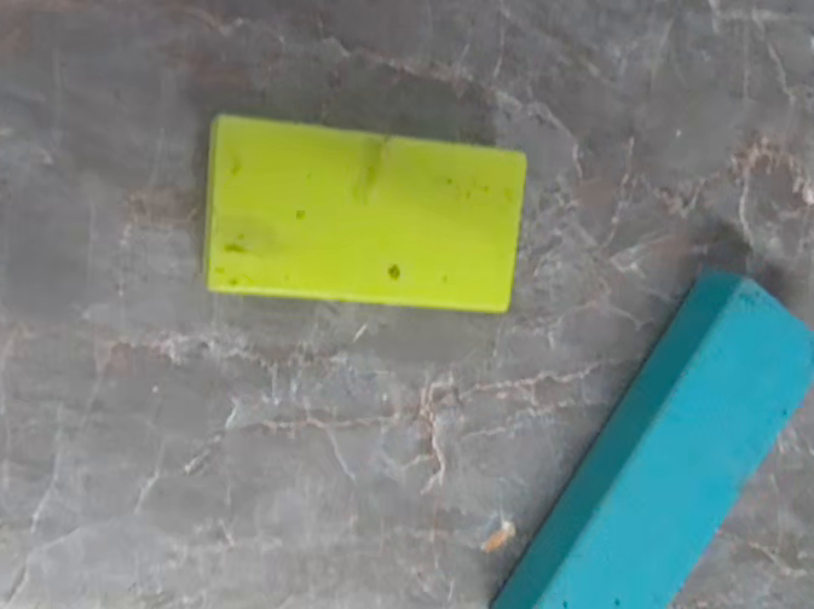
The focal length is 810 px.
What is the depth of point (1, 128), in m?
0.150
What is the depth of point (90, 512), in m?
0.167
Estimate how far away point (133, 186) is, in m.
0.156
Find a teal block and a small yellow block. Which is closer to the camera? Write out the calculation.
Teal block: at (725, 381), depth: about 17.4 cm
Small yellow block: at (338, 215), depth: about 15.1 cm
Comparison: 15.1 < 17.4
Answer: small yellow block
